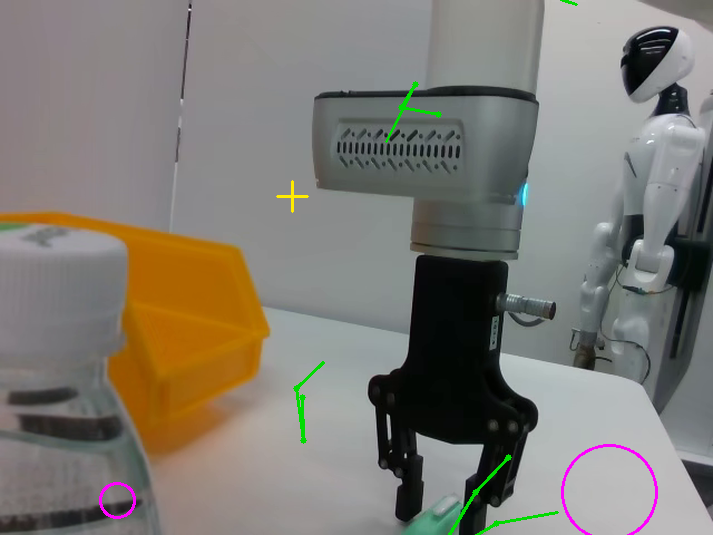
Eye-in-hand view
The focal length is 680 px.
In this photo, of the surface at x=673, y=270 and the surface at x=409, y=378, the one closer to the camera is the surface at x=409, y=378.
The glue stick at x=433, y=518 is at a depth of 374 mm.
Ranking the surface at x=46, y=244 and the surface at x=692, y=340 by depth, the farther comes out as the surface at x=692, y=340.
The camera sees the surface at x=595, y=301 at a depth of 2248 mm.
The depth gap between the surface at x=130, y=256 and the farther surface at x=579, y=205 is 1880 mm.
